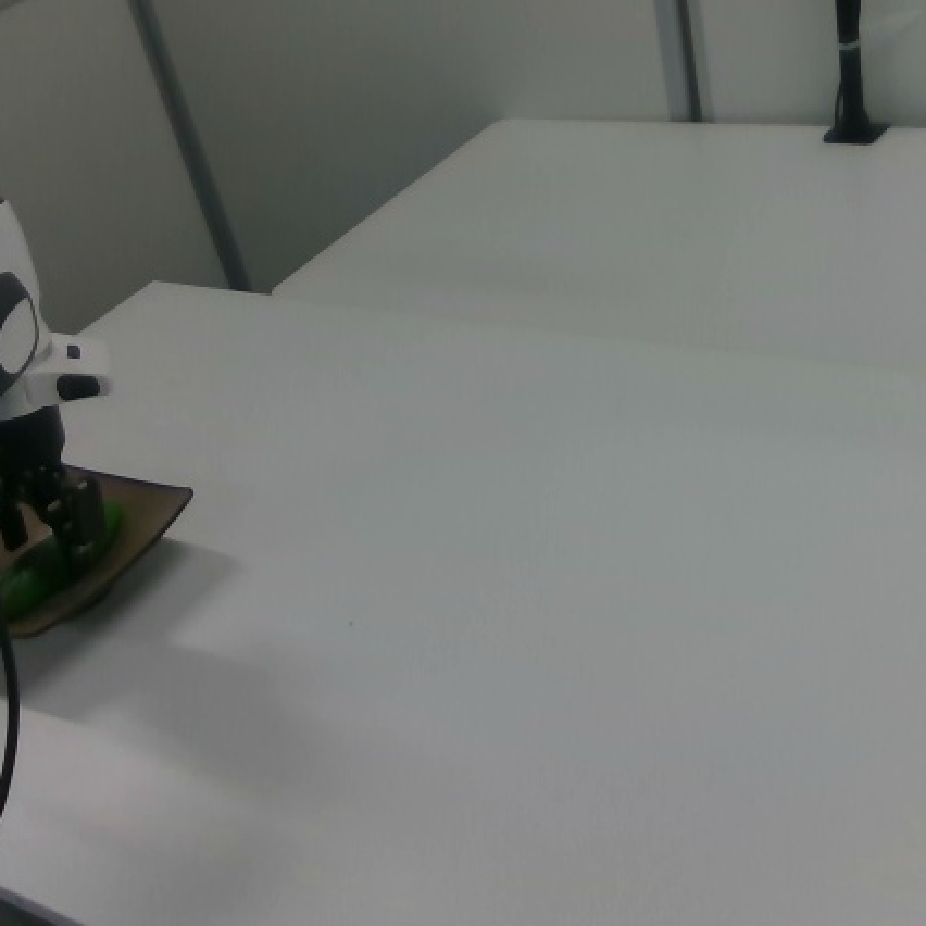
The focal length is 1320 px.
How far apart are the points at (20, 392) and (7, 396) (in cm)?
1.0
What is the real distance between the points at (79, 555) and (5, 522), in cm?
8.4
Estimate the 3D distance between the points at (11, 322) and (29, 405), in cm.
12.1
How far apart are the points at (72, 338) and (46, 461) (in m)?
0.107
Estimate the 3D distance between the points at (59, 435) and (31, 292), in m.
0.141
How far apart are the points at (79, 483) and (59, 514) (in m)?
0.046
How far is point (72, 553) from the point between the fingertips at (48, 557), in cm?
4.9
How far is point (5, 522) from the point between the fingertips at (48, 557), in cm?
4.9
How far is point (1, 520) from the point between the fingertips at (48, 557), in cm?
5.3
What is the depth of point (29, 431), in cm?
109.5
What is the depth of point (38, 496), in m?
1.137
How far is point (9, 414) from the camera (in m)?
1.072
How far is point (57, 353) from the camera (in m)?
1.094
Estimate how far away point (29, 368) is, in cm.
106.6
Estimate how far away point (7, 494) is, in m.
1.162
